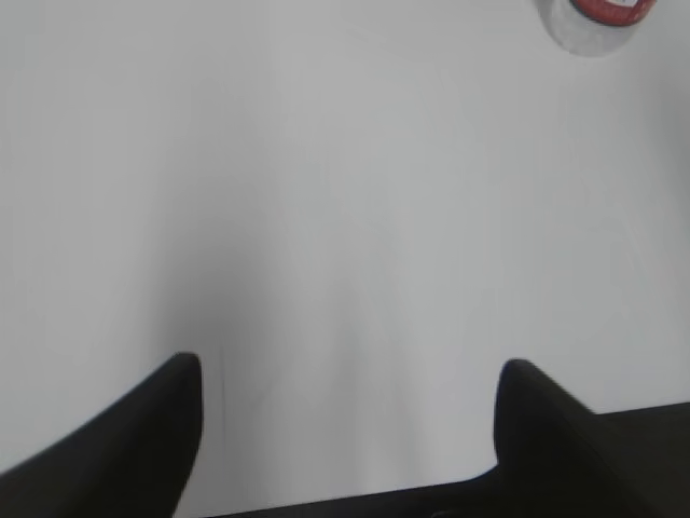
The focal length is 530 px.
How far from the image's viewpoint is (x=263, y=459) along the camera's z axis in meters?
0.314

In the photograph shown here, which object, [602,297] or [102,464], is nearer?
[102,464]

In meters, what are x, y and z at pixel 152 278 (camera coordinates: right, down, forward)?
(-0.133, 0.024, 0.359)

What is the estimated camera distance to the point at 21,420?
326 millimetres

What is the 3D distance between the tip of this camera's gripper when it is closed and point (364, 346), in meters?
0.218

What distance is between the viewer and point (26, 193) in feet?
1.275

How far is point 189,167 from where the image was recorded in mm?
392

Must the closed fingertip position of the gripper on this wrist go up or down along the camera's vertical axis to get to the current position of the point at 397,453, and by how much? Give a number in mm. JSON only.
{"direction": "down", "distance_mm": 91}

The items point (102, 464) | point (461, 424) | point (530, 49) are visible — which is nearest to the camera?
point (102, 464)

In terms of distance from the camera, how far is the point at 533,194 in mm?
371

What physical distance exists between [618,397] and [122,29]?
1.513ft

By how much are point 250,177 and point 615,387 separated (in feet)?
0.906

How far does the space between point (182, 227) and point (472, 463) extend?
24.3cm

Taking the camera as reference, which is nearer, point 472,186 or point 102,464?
point 102,464

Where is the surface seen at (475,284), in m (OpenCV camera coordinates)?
(0.084, 0.027, 0.349)

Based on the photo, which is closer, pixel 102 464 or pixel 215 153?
pixel 102 464

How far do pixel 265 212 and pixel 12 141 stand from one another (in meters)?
0.207

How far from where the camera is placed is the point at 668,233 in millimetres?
354

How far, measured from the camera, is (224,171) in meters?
0.389

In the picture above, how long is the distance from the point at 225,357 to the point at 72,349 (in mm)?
99

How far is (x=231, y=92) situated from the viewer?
41.7cm

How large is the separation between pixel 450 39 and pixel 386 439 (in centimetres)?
30.7

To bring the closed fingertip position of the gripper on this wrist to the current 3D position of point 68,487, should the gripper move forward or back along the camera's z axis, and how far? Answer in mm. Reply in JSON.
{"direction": "back", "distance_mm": 50}

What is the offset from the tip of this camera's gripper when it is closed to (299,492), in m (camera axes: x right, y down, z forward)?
(-0.031, 0.111, 0.187)

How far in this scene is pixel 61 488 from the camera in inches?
2.73

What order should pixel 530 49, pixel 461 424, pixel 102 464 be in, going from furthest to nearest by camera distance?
pixel 530 49 > pixel 461 424 > pixel 102 464

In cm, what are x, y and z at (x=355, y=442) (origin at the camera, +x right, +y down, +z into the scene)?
(0.4, 11.8, 31.5)
